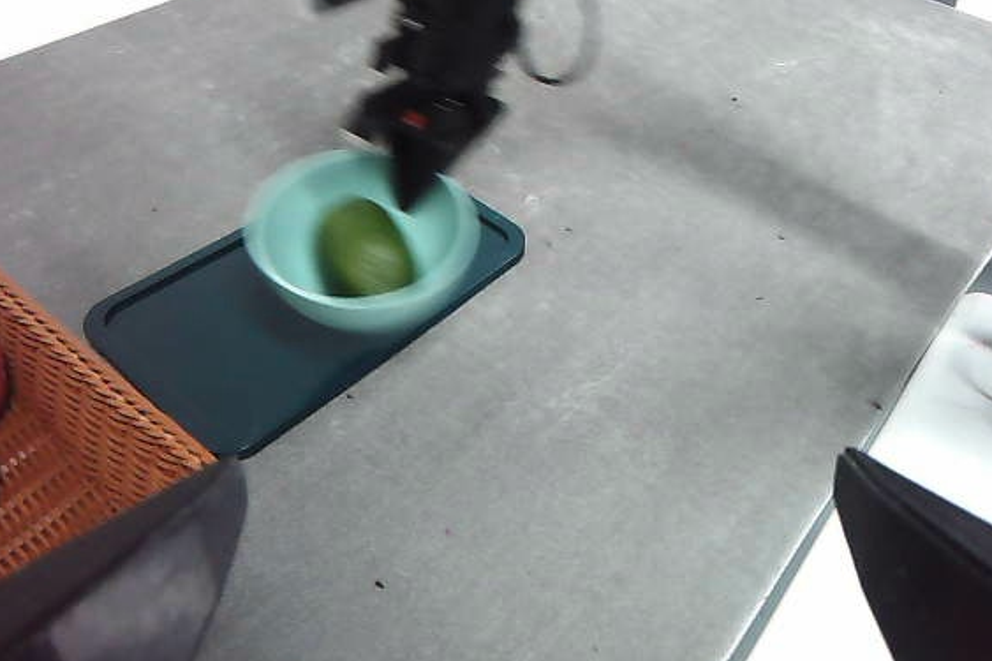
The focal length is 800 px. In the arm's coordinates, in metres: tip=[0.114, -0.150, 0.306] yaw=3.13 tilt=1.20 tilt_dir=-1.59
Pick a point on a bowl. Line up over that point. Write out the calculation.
Bowl: pixel (429, 270)
Going straight down, the gripper lands: below the picture
Gap right in the picture ≈ -0.071 m
Gap up in the picture ≈ 0.332 m
Picture right, in the arm's axes = (cos(yaw), sin(yaw)) = (cos(3.13), sin(3.13)) = (-1.000, 0.012)
Picture up, in the arm's axes = (-sin(yaw), cos(yaw)) = (-0.012, -1.000)
Move = gap right * picture right + gap up * picture up = -0.071 * (-1.000, 0.012) + 0.332 * (-0.012, -1.000) = (0.067, -0.333) m
Target = tip + move = (0.114, -0.150) + (0.067, -0.333) = (0.181, -0.483) m
Distance to move = sqrt(0.067^2 + (-0.333)^2) = 0.340 m
Lined up before moving (within 0.02 m)? 0.340 >= 0.02, so no
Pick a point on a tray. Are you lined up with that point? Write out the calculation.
Tray: pixel (233, 355)
Going straight down, the gripper lands: below the picture
Gap right in the picture ≈ -0.190 m
Gap up in the picture ≈ 0.278 m
Picture right, in the arm's axes = (cos(yaw), sin(yaw)) = (cos(3.13), sin(3.13)) = (-1.000, 0.012)
Picture up, in the arm's axes = (-sin(yaw), cos(yaw)) = (-0.012, -1.000)
Move = gap right * picture right + gap up * picture up = -0.190 * (-1.000, 0.012) + 0.278 * (-0.012, -1.000) = (0.187, -0.280) m
Target = tip + move = (0.114, -0.150) + (0.187, -0.280) = (0.301, -0.430) m
Distance to move = sqrt(0.187^2 + (-0.280)^2) = 0.337 m
Lined up (within 0.02 m)? 0.337 >= 0.02, so no
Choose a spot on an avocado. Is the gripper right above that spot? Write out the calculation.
Avocado: pixel (367, 249)
Going straight down, the gripper lands: below the picture
Gap right in the picture ≈ -0.110 m
Gap up in the picture ≈ 0.331 m
Picture right, in the arm's axes = (cos(yaw), sin(yaw)) = (cos(3.13), sin(3.13)) = (-1.000, 0.012)
Picture up, in the arm's axes = (-sin(yaw), cos(yaw)) = (-0.012, -1.000)
Move = gap right * picture right + gap up * picture up = -0.110 * (-1.000, 0.012) + 0.331 * (-0.012, -1.000) = (0.106, -0.332) m
Target = tip + move = (0.114, -0.150) + (0.106, -0.332) = (0.220, -0.482) m
Distance to move = sqrt(0.106^2 + (-0.332)^2) = 0.349 m
Lined up (within 0.02 m)? 0.349 >= 0.02, so no
